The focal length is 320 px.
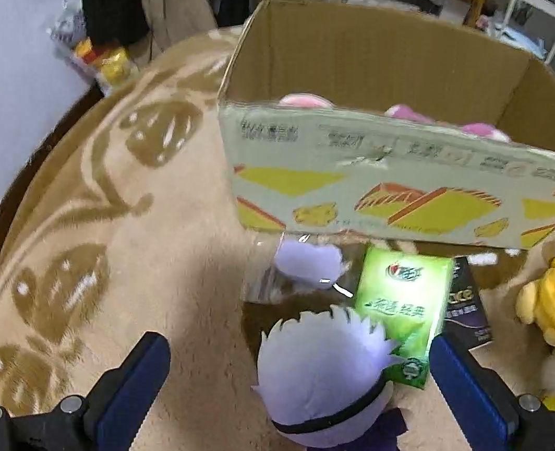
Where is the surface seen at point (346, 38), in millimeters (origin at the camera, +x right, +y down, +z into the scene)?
(53, -152, 226)

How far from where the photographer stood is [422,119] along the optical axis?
206 mm

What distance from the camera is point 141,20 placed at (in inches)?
30.15

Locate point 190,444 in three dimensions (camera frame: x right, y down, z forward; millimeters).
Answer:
(-57, 133, 159)

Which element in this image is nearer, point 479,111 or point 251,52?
point 251,52

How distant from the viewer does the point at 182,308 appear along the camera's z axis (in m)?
0.205

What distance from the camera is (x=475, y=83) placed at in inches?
9.21

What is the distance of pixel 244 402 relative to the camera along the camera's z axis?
0.571 feet

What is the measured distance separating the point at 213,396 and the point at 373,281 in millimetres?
120

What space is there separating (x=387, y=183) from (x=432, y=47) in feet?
0.501

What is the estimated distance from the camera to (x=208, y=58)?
39.1cm

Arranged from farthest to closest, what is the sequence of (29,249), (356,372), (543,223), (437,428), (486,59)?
(29,249) → (486,59) → (543,223) → (437,428) → (356,372)

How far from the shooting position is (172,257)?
0.734 ft

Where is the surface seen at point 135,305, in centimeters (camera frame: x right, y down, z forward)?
(-10.1, 5.5, 20.7)

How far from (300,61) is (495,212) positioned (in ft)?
0.640

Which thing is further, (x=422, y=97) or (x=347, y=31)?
(x=422, y=97)

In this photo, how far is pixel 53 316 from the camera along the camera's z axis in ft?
0.683

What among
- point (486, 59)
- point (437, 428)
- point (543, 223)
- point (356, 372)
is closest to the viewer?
point (356, 372)

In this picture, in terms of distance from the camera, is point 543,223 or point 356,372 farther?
point 543,223

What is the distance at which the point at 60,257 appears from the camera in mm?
237

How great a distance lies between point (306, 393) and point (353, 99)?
252 millimetres

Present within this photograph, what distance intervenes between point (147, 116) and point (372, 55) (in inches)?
9.50

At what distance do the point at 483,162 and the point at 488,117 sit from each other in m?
0.183
